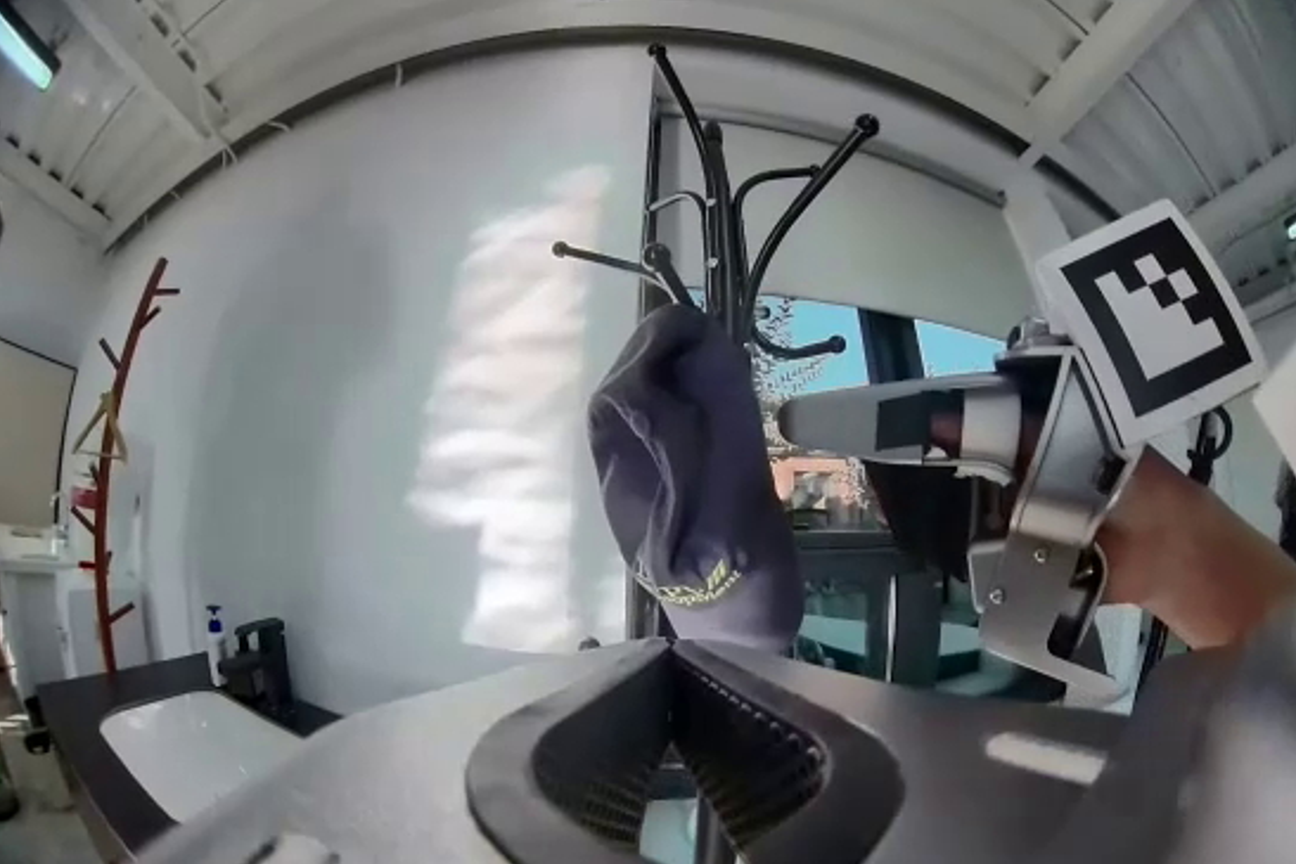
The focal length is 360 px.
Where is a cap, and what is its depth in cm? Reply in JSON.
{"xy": [700, 529], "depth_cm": 20.9}
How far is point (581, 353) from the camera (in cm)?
58.2
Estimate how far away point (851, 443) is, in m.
0.137
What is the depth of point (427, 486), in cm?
53.5
